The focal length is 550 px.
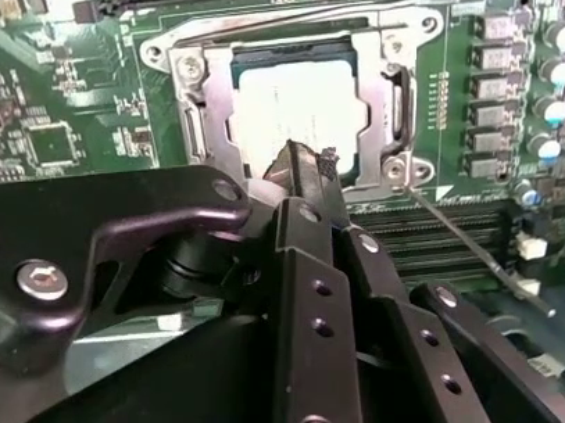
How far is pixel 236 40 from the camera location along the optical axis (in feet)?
0.60

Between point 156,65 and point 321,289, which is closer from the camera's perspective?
point 321,289

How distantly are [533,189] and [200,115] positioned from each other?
133 mm

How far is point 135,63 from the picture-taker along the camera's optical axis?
18.9 cm

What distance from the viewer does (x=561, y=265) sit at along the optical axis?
24.2cm

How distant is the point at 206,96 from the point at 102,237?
114 mm

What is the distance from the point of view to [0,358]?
2.64 inches

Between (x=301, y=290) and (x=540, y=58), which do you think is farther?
(x=540, y=58)

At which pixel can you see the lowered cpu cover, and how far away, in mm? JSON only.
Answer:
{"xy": [379, 90], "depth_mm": 190}

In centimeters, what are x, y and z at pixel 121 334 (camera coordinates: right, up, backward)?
(-7.2, -5.5, -24.2)

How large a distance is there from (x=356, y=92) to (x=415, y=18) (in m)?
0.03

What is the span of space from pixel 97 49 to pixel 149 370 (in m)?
0.15

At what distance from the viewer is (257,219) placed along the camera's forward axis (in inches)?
4.70

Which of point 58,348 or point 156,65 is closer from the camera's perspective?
point 58,348

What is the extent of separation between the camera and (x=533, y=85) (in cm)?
20.0

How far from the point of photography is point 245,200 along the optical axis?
114 millimetres

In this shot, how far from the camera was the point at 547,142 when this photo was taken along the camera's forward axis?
20.3cm

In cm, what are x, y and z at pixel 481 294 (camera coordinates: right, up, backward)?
(8.8, -3.7, -24.7)
